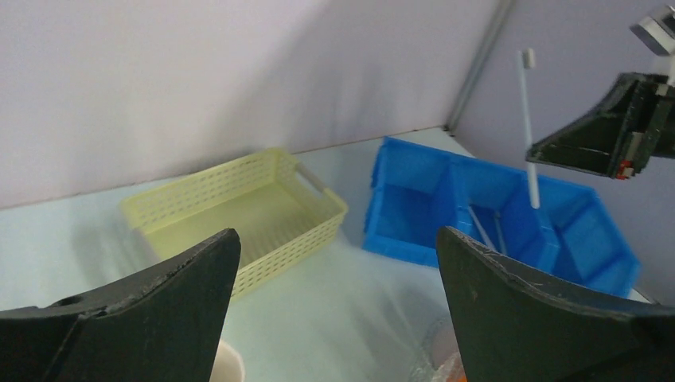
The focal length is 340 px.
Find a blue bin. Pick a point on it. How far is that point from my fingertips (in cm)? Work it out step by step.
Where the fingertips would meet: pixel (336, 235), depth ≈ 14.9 cm
Blue bin: pixel (435, 183), depth ≈ 75.1 cm
Forward = object depth - fingertip depth = 75.1 - 14.9 = 60.2 cm
Right of the fingertips ≈ 21.0 cm
Down from the fingertips ≈ -3.7 cm
Distance = sqrt(forward^2 + right^2 + down^2) = sqrt(60.2^2 + 21.0^2 + (-3.7)^2) = 63.9 cm
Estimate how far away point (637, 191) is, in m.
0.70
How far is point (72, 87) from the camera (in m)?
0.51
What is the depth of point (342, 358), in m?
0.48
